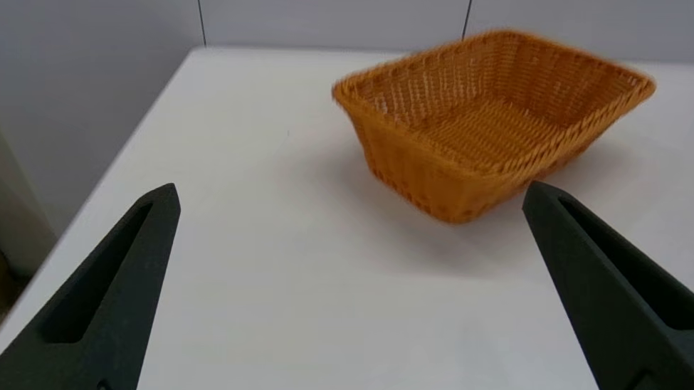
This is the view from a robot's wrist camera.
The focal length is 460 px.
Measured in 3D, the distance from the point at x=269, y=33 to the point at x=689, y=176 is 22.0 inches.
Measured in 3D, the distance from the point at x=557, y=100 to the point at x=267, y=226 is 14.7 inches.
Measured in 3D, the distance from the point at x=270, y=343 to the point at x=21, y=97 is 27.7 inches.
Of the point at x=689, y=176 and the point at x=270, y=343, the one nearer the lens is the point at x=270, y=343.
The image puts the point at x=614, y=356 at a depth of 3.4 inches.
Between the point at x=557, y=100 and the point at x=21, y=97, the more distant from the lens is the point at x=21, y=97.
